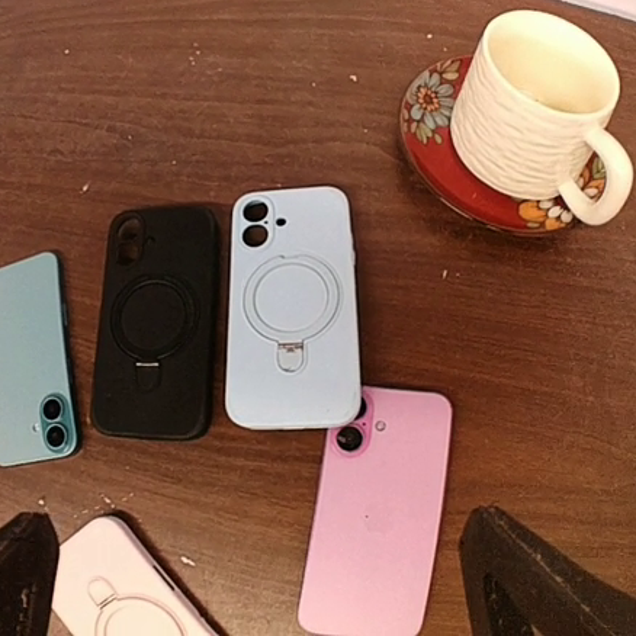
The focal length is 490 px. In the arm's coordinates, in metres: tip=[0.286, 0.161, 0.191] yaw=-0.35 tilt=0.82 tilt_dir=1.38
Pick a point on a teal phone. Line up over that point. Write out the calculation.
Teal phone: pixel (32, 418)
Going straight down, the gripper lands at: (312, 504)
Error right in the image ≈ -0.178 m
Error up in the image ≈ 0.049 m
Image right, in the arm's axes = (cos(yaw), sin(yaw)) = (cos(-0.35), sin(-0.35)) = (0.939, -0.343)
Image up, in the arm's axes = (-sin(yaw), cos(yaw)) = (0.343, 0.939)
Move = error right × image right + error up × image up = -0.178 × (0.939, -0.343) + 0.049 × (0.343, 0.939) = (-0.150, 0.107) m
Goal = tip + move = (0.286, 0.161) + (-0.150, 0.107) = (0.136, 0.268) m
Distance to move = √((-0.150)² + 0.107²) = 0.184 m
Lined up before moving (within 0.02 m)? 0.184 ≥ 0.02, so no
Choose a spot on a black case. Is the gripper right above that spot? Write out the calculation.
Black case: pixel (154, 346)
Going straight down, the gripper lands at: (312, 504)
Error right in the image ≈ -0.090 m
Error up in the image ≈ 0.094 m
Image right, in the arm's axes = (cos(yaw), sin(yaw)) = (cos(-0.35), sin(-0.35)) = (0.939, -0.343)
Image up, in the arm's axes = (-sin(yaw), cos(yaw)) = (0.343, 0.939)
Move = error right × image right + error up × image up = -0.090 × (0.939, -0.343) + 0.094 × (0.343, 0.939) = (-0.052, 0.119) m
Goal = tip + move = (0.286, 0.161) + (-0.052, 0.119) = (0.234, 0.280) m
Distance to move = √((-0.052)² + 0.119²) = 0.130 m
Lined up (within 0.02 m)? 0.130 ≥ 0.02, so no
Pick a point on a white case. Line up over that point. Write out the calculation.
White case: pixel (294, 341)
Going straight down, the gripper lands at: (312, 504)
Error right in the image ≈ -0.005 m
Error up in the image ≈ 0.091 m
Image right, in the arm's axes = (cos(yaw), sin(yaw)) = (cos(-0.35), sin(-0.35)) = (0.939, -0.343)
Image up, in the arm's axes = (-sin(yaw), cos(yaw)) = (0.343, 0.939)
Move = error right × image right + error up × image up = -0.005 × (0.939, -0.343) + 0.091 × (0.343, 0.939) = (0.027, 0.087) m
Goal = tip + move = (0.286, 0.161) + (0.027, 0.087) = (0.313, 0.248) m
Distance to move = √(0.027² + 0.087²) = 0.091 m
Lined up before moving (within 0.02 m)? 0.091 ≥ 0.02, so no
